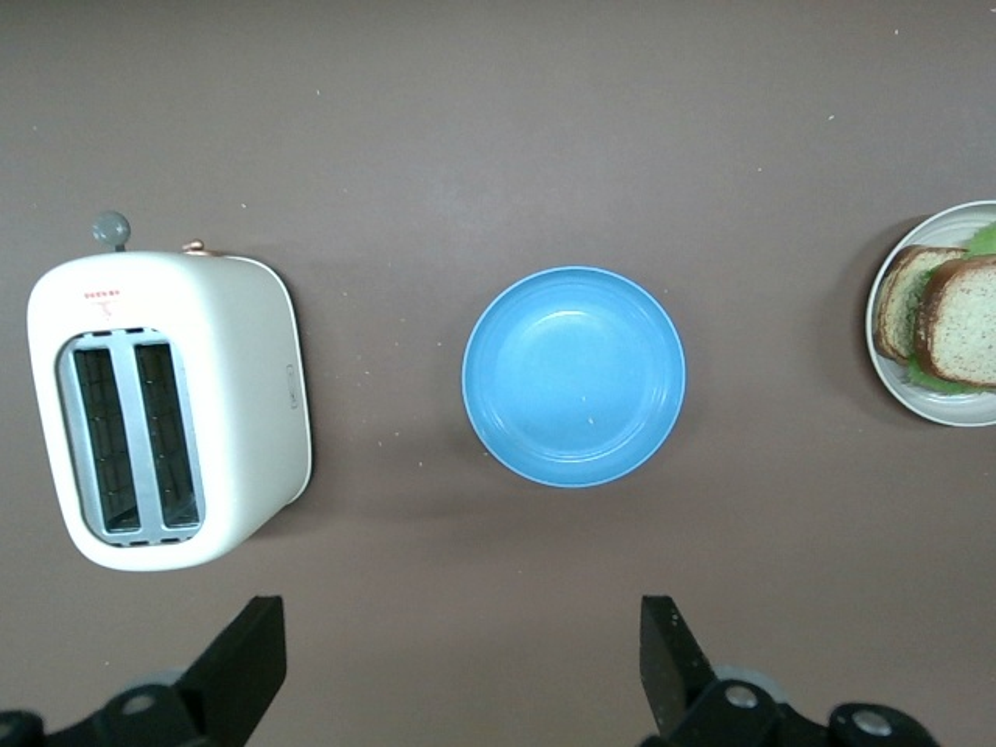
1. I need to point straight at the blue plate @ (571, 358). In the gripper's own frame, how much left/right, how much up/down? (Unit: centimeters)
right by 7.2 centimeters, up by 4.8 centimeters
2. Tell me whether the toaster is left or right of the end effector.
left
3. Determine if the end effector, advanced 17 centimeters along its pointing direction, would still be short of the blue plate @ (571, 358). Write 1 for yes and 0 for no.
1
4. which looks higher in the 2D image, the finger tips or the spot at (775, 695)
the finger tips
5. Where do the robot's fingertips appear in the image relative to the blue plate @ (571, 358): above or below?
below
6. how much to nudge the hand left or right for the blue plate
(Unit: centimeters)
right by 7.2 centimeters
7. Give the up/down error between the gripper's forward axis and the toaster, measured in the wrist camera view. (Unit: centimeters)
up by 4.3 centimeters
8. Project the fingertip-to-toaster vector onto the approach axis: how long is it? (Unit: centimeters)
28.2 centimeters
